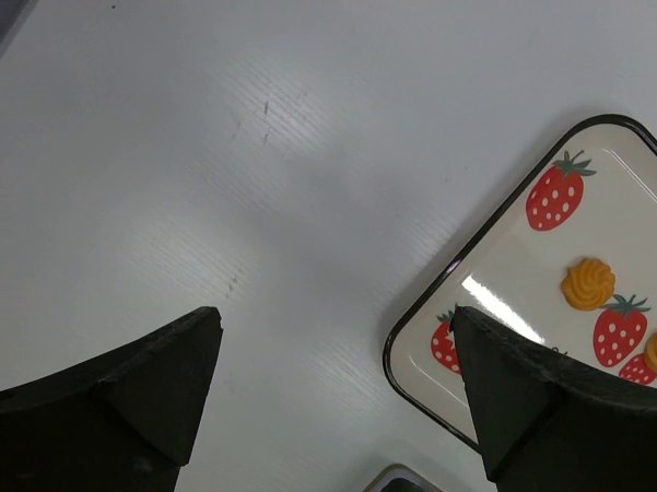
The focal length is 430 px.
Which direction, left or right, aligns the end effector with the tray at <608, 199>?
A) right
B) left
A)
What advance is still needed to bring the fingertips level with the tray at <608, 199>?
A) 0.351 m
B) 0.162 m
B)
